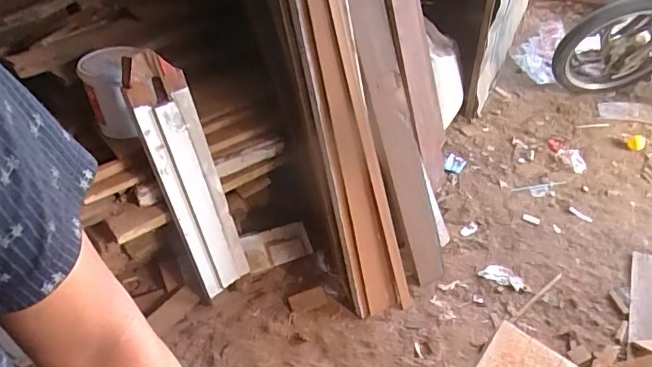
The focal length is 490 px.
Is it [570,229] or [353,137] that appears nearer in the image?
[353,137]

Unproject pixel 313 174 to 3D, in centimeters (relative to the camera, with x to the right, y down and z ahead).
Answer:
(-4.1, -2.8, 159.4)

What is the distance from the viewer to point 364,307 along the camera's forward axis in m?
1.557

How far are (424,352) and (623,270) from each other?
2.506ft

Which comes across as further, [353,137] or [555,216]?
[555,216]

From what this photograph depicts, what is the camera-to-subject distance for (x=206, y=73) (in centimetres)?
163.2

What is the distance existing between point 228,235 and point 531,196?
121.1 cm

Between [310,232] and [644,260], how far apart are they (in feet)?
3.747

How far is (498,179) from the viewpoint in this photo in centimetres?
201.3

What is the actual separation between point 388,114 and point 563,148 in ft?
3.401

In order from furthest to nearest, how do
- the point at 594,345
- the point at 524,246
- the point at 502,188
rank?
the point at 502,188 → the point at 524,246 → the point at 594,345

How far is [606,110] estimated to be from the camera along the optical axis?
2273mm

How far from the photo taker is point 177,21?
62.53 inches

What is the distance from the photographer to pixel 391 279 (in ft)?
5.271

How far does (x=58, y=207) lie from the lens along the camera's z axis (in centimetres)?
31.1

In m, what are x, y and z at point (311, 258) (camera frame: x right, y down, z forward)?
(-0.050, 0.257, 1.694)

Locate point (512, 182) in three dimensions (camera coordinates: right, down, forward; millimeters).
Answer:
(760, -3, 2017)

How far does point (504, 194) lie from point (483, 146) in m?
0.311

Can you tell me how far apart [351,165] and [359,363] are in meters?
0.596

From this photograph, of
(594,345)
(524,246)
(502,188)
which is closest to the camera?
(594,345)

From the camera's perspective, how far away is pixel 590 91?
2396 millimetres

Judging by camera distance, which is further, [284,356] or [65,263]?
[284,356]

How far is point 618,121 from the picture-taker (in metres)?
2.218
